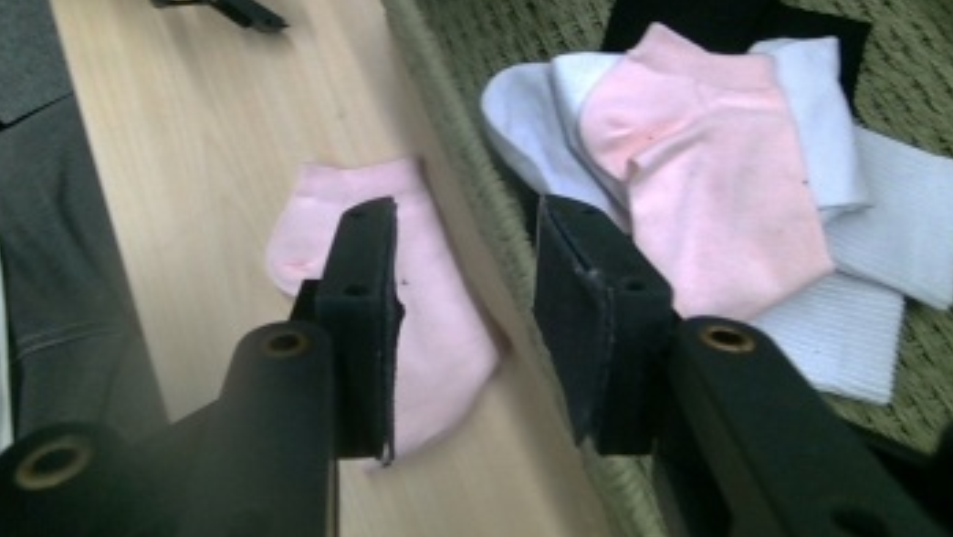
Does the pink sock near (688, 124) measure less than 160 mm from side to side?
yes
Need to know how long the pink sock near (688, 124) is before moving on. Measure in mm. Answer in a sentence.
Lengthwise, the pink sock near (688, 124) comes in at around 128 mm.
How far away does the pink sock near (688, 124) sit from the point where this was shot, in mm? Answer in a sentence.
The pink sock near (688, 124) is at a depth of 265 mm.
